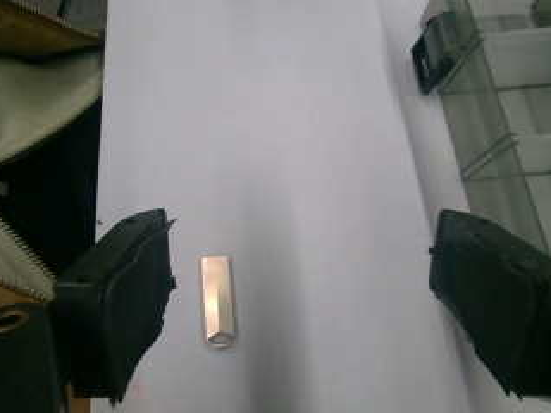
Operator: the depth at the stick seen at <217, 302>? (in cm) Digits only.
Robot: 16.1
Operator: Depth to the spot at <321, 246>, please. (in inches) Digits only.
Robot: 6.7
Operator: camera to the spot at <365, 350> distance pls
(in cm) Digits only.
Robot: 15.9
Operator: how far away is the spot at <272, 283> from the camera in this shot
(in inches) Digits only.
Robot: 6.5
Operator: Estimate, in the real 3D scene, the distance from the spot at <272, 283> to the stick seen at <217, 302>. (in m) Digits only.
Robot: 0.025
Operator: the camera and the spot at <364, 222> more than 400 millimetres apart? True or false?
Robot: False
